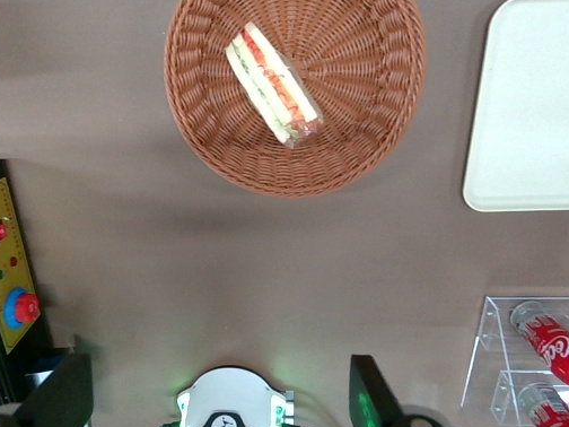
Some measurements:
Question: Looking at this photo, would you say the spot at (237, 35) is nearer to the camera than the spot at (132, 142)?
Answer: Yes

Question: Quick one: the spot at (346, 80) or the spot at (347, 256), which is farther out from the camera? Answer in a sentence.
Answer: The spot at (347, 256) sits farther back.

Question: Less than 100 cm from the camera: is that where the spot at (334, 271) is?
Answer: Yes

Question: 50 cm — is the spot at (71, 258) closer than that to the camera?
Answer: No

Question: What's the camera depth reading for the spot at (252, 314)? Tell me briefly.
Answer: 69.7 cm.

